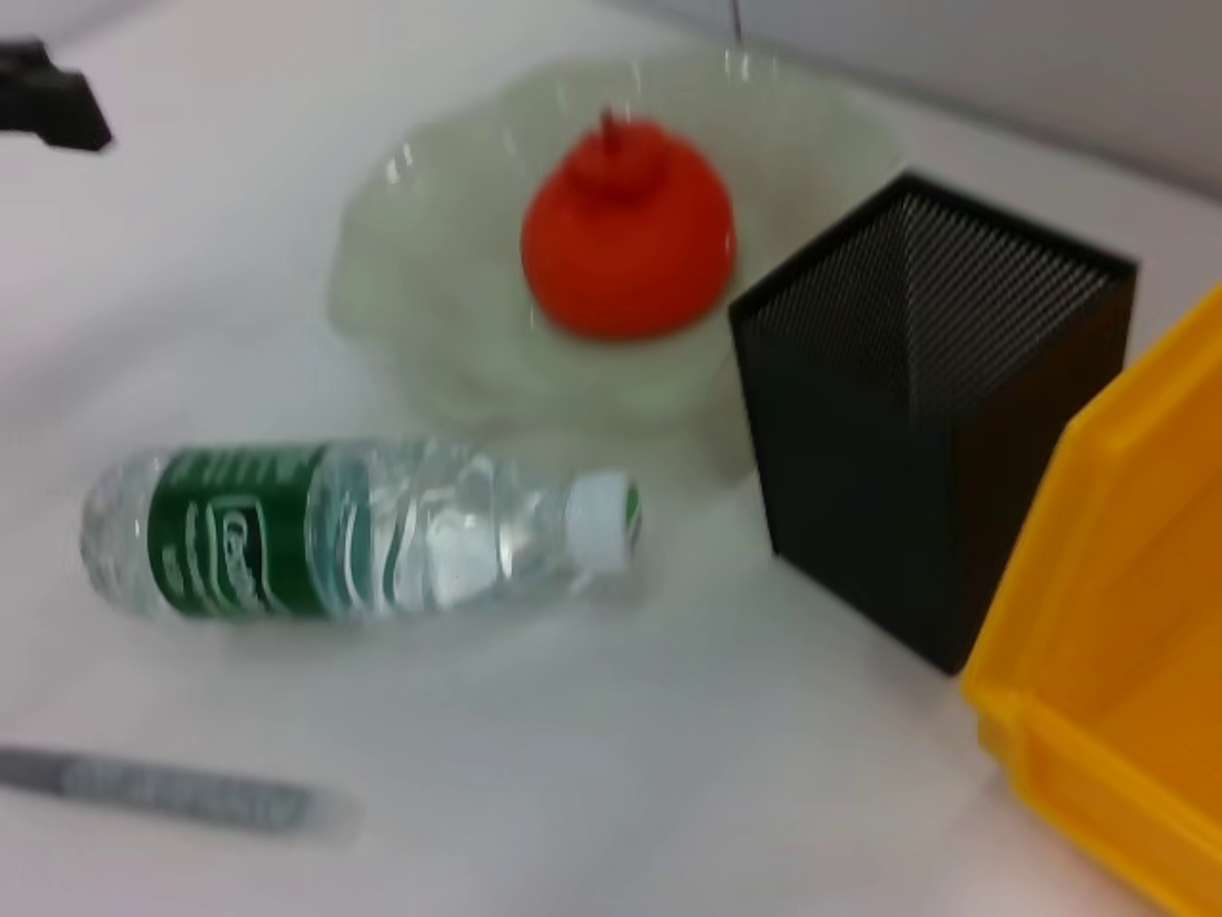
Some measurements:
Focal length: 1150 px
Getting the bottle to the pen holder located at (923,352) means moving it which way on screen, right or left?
right
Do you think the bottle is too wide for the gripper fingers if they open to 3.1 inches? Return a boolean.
False
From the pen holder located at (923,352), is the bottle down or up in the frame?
down
